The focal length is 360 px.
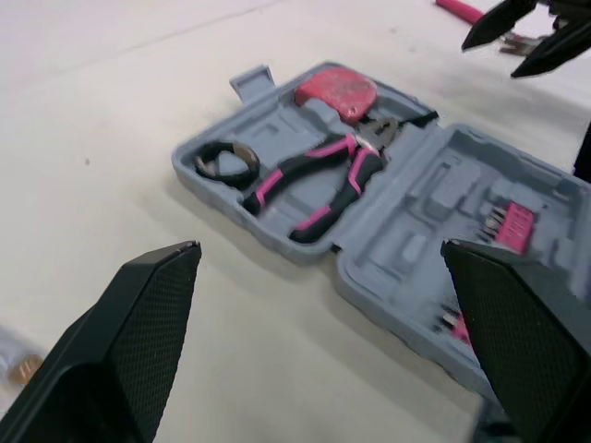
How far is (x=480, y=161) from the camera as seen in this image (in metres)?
0.290

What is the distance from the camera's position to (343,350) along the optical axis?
17.8 cm

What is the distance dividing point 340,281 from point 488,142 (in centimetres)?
19.1

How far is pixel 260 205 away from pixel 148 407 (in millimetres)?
153

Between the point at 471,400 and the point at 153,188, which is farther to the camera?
the point at 153,188

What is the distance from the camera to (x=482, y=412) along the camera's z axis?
163mm

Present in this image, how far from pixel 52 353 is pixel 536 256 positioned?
9.68 inches

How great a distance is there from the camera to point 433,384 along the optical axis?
170 mm

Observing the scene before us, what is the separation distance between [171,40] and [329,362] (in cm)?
35.5

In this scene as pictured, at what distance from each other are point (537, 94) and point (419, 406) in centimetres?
39.5

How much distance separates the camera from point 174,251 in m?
0.085

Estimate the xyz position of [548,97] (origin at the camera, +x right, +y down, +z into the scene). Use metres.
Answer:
(0.286, -0.138, 0.401)

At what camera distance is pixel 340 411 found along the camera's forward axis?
15.9cm

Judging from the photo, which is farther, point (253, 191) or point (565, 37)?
point (565, 37)

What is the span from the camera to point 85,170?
0.778 feet

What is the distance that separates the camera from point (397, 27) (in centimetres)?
47.5

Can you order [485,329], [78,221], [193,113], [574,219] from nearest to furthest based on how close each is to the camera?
[485,329], [78,221], [574,219], [193,113]

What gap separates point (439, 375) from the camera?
0.570 ft

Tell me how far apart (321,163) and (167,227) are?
111mm

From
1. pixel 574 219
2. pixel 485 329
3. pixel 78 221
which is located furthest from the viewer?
pixel 574 219

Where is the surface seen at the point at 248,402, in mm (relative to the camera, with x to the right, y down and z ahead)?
(-19, 80, 158)

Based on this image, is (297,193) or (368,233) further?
(297,193)

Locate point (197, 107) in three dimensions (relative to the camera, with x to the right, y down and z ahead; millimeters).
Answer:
(-80, -94, 303)
